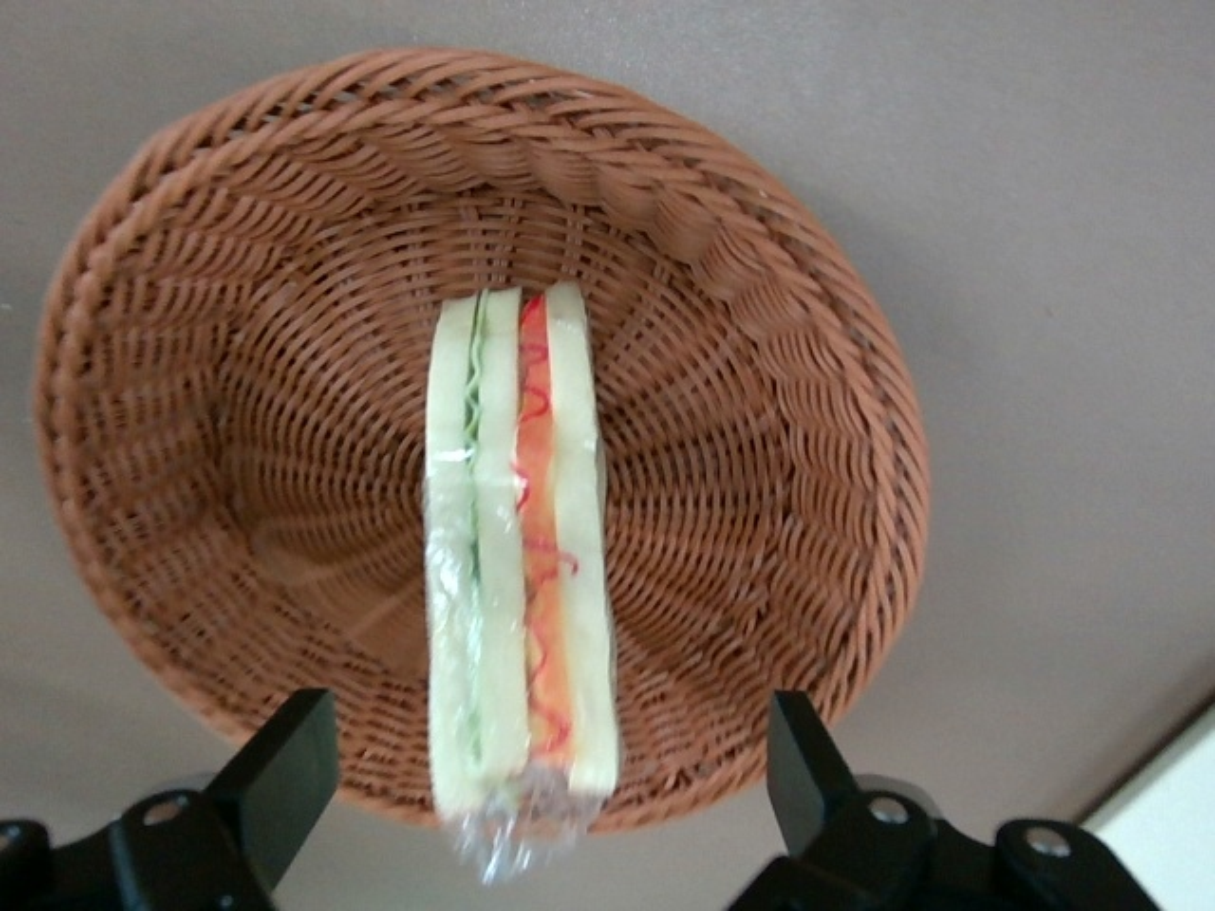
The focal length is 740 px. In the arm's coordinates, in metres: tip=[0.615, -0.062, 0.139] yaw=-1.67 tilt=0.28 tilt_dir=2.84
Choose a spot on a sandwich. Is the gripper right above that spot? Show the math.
Sandwich: at (521, 568)
Going straight down, the gripper lands at: (576, 586)
Error right in the picture ≈ -0.016 m
Error up in the picture ≈ 0.004 m
Picture right, in the arm's axes = (cos(yaw), sin(yaw)) = (cos(-1.67), sin(-1.67)) = (-0.099, -0.995)
Picture up, in the arm's axes = (-sin(yaw), cos(yaw)) = (0.995, -0.099)
Move = error right × picture right + error up × picture up = -0.016 × (-0.099, -0.995) + 0.004 × (0.995, -0.099) = (0.006, 0.016) m
Target = tip + move = (0.615, -0.062) + (0.006, 0.016) = (0.621, -0.046) m
Length of the move = √(0.006² + 0.016²) = 0.017 m
Lined up (within 0.02 m)? 0.017 < 0.02, so yes
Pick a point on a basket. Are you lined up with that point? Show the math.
Basket: at (760, 397)
Going straight down, the gripper lands at: (576, 586)
Error right in the picture ≈ 0.059 m
Error up in the picture ≈ 0.028 m
Picture right, in the arm's axes = (cos(yaw), sin(yaw)) = (cos(-1.67), sin(-1.67)) = (-0.099, -0.995)
Picture up, in the arm's axes = (-sin(yaw), cos(yaw)) = (0.995, -0.099)
Move = error right × picture right + error up × picture up = 0.059 × (-0.099, -0.995) + 0.028 × (0.995, -0.099) = (0.022, -0.061) m
Target = tip + move = (0.615, -0.062) + (0.022, -0.061) = (0.637, -0.123) m
Length of the move = √(0.022² + (-0.061)²) = 0.065 m
Lined up (within 0.02 m)? 0.065 ≥ 0.02, so no
